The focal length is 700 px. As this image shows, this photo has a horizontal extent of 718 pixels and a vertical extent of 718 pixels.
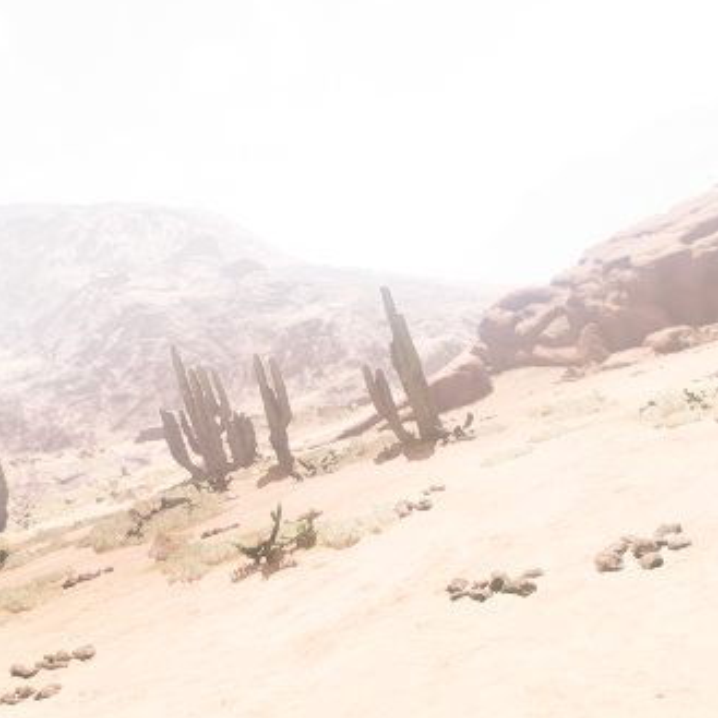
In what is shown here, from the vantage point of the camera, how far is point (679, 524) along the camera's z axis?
5280mm

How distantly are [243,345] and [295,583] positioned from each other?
56863 mm

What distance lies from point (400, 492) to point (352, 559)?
3.44m

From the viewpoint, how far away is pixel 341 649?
4716mm

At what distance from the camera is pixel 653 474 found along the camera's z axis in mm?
7321

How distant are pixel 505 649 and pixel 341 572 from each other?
9.67 feet

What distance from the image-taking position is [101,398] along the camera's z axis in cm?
5968

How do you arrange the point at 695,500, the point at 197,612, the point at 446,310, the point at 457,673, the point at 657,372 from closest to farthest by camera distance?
the point at 457,673 < the point at 695,500 < the point at 197,612 < the point at 657,372 < the point at 446,310

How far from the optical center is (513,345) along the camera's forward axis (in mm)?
28660

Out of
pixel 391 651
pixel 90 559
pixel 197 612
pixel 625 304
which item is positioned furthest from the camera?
pixel 625 304

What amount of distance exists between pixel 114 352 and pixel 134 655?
2462 inches

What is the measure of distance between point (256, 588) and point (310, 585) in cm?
79

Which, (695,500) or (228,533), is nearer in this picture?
(695,500)

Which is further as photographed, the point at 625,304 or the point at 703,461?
the point at 625,304

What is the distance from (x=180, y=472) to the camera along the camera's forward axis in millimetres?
35583

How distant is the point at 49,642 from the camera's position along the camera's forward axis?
7149mm

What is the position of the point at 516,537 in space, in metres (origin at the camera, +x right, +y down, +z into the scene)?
(1.39, 1.63, 6.28)

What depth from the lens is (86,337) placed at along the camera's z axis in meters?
68.6

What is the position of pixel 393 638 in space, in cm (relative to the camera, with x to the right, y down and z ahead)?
(23, 192, 467)

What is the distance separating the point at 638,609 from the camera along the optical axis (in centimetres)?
409

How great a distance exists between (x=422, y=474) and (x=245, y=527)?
317 centimetres

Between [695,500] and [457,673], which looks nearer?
[457,673]

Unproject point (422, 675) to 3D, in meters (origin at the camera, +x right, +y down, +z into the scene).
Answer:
(0.36, 1.85, 3.97)
